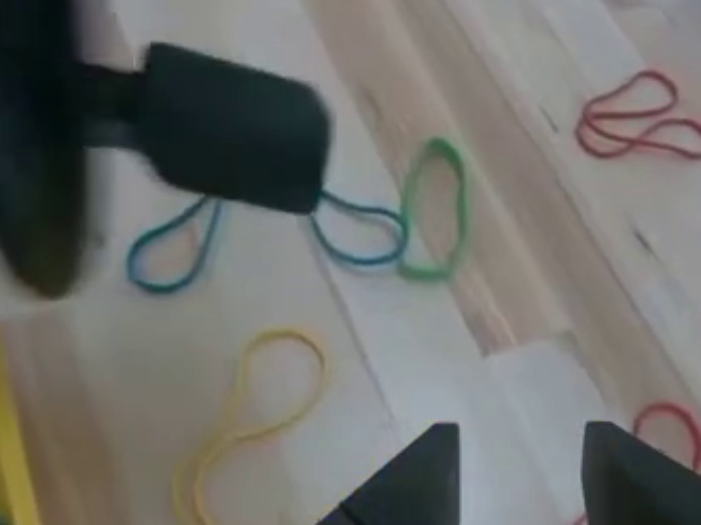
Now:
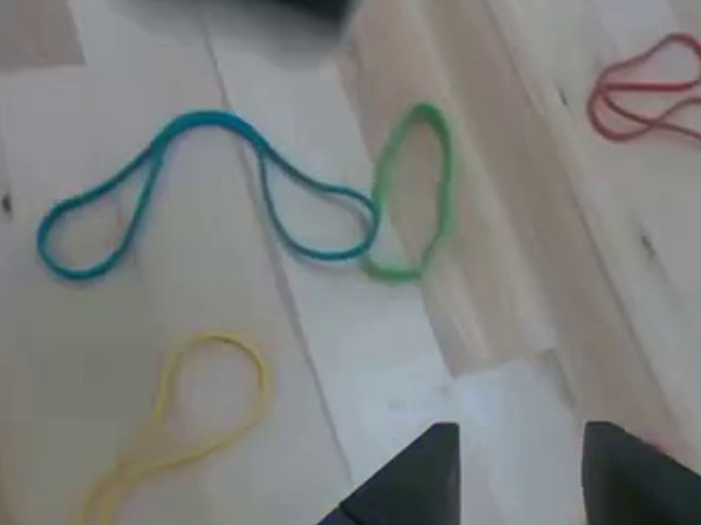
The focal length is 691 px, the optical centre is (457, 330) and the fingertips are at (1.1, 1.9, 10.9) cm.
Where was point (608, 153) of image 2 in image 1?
[598, 168]
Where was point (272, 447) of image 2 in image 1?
[335, 419]
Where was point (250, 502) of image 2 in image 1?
[322, 463]
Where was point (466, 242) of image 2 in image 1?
[483, 246]
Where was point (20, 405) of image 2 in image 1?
[121, 393]
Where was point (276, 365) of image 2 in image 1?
[332, 351]
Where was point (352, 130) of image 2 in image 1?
[377, 160]
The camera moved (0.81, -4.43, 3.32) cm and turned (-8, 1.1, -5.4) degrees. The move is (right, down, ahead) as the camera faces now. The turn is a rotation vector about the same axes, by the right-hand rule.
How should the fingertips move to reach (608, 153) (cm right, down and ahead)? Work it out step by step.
In image 1: (598, 168)
Lens distortion: small
Corrected for the turn = (598, 168) rotated by (8, -1.1, 5.4) degrees = (610, 77)
Disparity in y = 77 − 153 = -76 px
Pixels from centre = 77 − 330 = -253 px
Depth = (focal length × move down − pixels from centre × move ahead) / disparity = (691 × (-4.43) − (-253) × 3.32) / (-76) = (-3061.13 − (-839.96)) / (-76) = -2221.17 / (-76) = 29.2 cm
Right of the camera = (x − centre x) × depth / focal length = (608 − 457) × 29.2 / 691 = 6.4 cm
Down from the camera = (y − centre y) × depth / focal length = (153 − 330) × 29.2 / 691 = -7.5 cm
From the fingertips = (right, down, depth) − fingertips = (6.4, -7.5, 29.2) − (1.1, 1.9, 10.9) = (5.3, -9.4, 18.3) cm
Between the fingers? no
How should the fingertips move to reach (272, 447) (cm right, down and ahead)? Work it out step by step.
In image 1: (335, 419)
Lens distortion: small
Corrected for the turn = (335, 419) rotated by (8, -1.1, 5.4) degrees = (319, 310)
Disparity in y = 310 − 447 = -137 px
Pixels from centre = 310 − 330 = -20 px
Depth = (focal length × move down − pixels from centre × move ahead) / disparity = (691 × (-4.43) − (-20) × 3.32) / (-137) = (-3061.13 − (-66.4)) / (-137) = -2994.73 / (-137) = 21.9 cm
Right of the camera = (x − centre x) × depth / focal length = (272 − 457) × 21.9 / 691 = -5.9 cm
Down from the camera = (y − centre y) × depth / focal length = (447 − 330) × 21.9 / 691 = 3.7 cm
From the fingertips = (right, down, depth) − fingertips = (-5.9, 3.7, 21.9) − (1.1, 1.9, 10.9) = (-7.0, 1.8, 11.0) cm
Between the fingers? no
